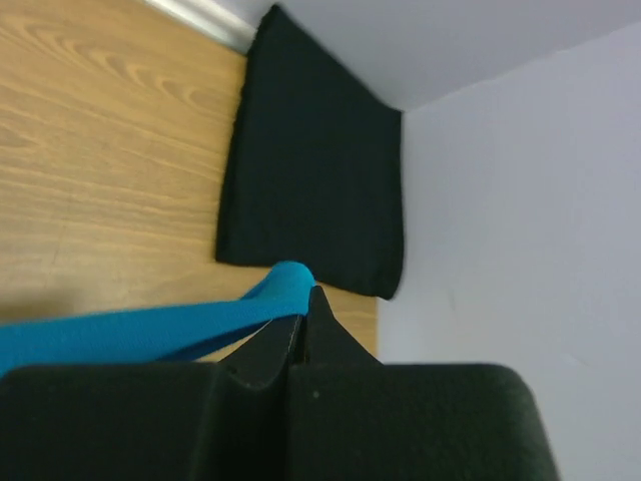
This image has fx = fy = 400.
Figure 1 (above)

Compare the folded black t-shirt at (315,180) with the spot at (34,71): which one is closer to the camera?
It's the spot at (34,71).

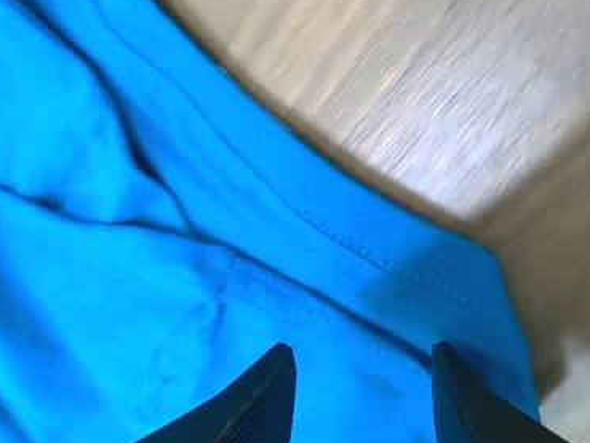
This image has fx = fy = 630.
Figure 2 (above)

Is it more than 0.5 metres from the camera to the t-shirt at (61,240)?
no

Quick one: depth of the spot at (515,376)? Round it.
The camera is 0.15 metres from the spot at (515,376).

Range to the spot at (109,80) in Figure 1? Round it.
Estimated at 0.29 metres.

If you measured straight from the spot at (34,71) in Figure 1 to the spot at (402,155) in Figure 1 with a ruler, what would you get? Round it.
Best guess: 0.41 metres.

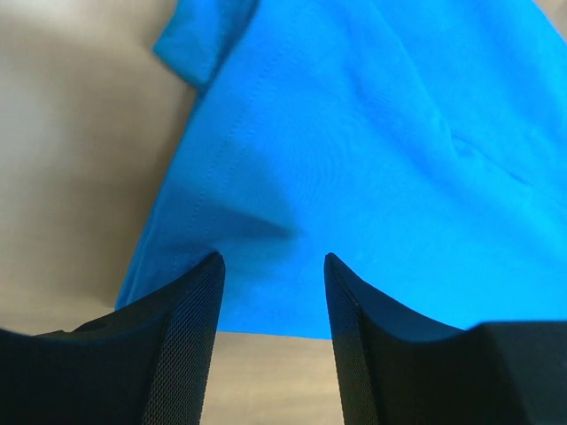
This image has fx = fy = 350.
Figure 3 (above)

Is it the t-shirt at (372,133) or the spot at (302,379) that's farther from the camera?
The spot at (302,379), I'd say.

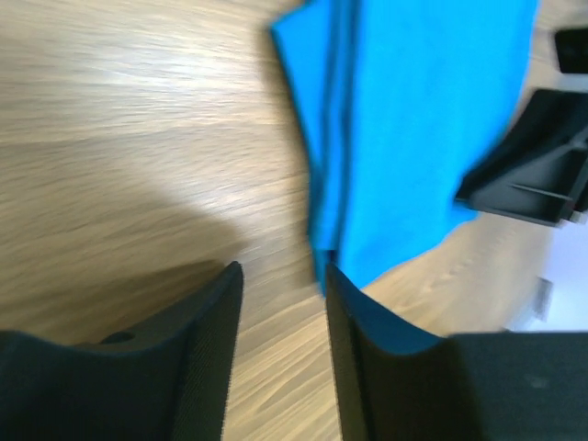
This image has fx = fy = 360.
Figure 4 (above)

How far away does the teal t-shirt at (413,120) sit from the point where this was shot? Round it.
The teal t-shirt at (413,120) sits about 0.21 metres away.

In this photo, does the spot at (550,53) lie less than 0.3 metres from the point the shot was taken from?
no

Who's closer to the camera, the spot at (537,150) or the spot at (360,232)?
I'd say the spot at (360,232).

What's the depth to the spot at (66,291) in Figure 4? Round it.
0.11 metres from the camera.

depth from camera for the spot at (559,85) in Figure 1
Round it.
It's 0.42 metres away.

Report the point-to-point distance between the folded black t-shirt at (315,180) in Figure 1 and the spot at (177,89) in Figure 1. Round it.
approx 0.15 metres

